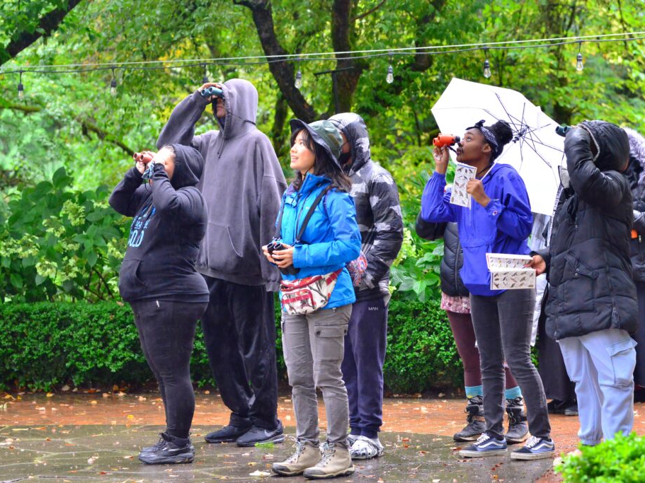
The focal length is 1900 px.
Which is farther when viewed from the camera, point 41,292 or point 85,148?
point 85,148

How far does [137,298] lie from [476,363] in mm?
2709

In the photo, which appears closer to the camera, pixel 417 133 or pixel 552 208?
pixel 552 208

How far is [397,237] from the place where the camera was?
11.5 metres

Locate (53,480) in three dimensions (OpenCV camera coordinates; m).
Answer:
(-1.48, 1.31, 10.42)

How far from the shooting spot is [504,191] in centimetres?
1109

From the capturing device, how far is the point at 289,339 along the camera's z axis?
10.6 m

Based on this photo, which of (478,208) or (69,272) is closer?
(478,208)

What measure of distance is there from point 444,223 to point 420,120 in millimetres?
18482

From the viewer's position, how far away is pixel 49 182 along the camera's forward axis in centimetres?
1957

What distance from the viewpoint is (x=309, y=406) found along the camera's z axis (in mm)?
10547

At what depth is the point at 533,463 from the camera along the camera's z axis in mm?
10794

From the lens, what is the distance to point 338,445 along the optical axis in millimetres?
10391

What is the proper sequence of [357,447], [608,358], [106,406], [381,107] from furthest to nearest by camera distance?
[381,107]
[106,406]
[357,447]
[608,358]

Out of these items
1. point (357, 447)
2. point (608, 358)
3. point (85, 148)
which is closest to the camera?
point (608, 358)

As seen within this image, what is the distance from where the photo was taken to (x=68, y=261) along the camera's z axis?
19021 millimetres

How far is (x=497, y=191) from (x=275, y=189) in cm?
186

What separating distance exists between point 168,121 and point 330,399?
311cm

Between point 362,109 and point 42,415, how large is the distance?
12564 millimetres

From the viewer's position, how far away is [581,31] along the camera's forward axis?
2944 centimetres

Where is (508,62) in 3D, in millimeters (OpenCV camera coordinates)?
(2944, -2832, 30060)

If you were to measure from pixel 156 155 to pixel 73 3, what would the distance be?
10682 mm

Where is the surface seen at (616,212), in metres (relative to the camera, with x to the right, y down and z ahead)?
(1.51, -0.15, 9.76)
